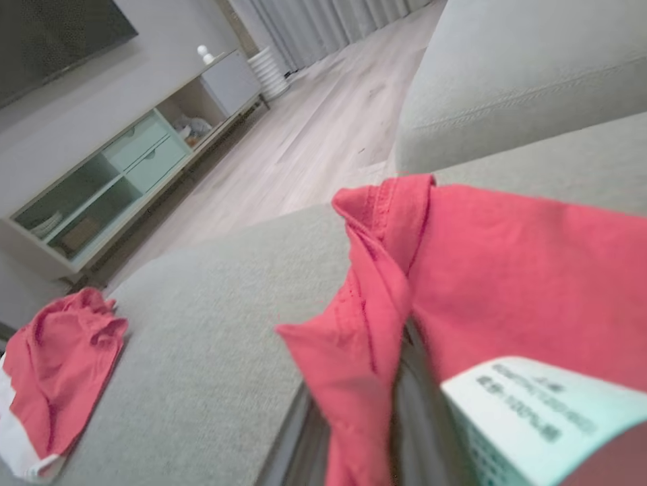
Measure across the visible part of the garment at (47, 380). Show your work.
Actual size ~ 16.7 cm
Edges: (7, 464), (92, 289)
Size in the image = sqrt((92 - 7)**2 + (464 - 289)**2) = 195 px
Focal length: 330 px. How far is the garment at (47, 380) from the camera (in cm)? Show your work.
Depth = focal length * actual size / size in the image = 330 * 16.7 / 195 = 28.3 cm
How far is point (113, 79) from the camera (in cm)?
204.1
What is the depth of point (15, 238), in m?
1.475
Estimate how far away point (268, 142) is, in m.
2.060
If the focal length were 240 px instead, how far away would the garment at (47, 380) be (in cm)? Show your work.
Depth = focal length * actual size / size in the image = 240 * 16.7 / 195 = 20.6 cm
